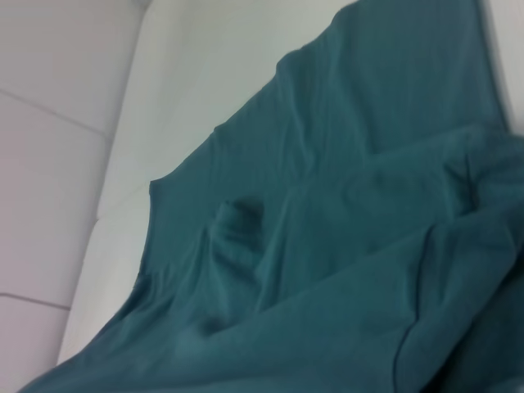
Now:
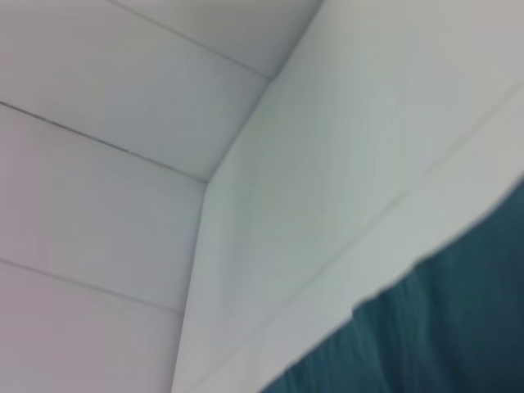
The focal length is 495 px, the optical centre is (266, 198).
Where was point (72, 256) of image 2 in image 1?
out of view
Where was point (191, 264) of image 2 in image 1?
[124, 88]
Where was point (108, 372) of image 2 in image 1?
[31, 181]
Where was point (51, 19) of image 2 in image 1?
out of view
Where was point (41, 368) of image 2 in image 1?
out of view
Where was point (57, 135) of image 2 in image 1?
out of view
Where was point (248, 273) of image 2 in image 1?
[182, 93]
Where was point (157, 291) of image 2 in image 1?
[86, 110]
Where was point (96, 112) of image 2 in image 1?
out of view
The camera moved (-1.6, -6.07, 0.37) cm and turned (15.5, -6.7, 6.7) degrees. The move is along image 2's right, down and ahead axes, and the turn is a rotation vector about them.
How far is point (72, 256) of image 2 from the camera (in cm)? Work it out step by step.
Match in image 1: out of view, so can't triangulate
Depth by eye: about 108.8 cm
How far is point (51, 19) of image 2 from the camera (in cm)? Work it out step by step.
Match in image 1: out of view, so can't triangulate
Depth by eye: about 103.1 cm
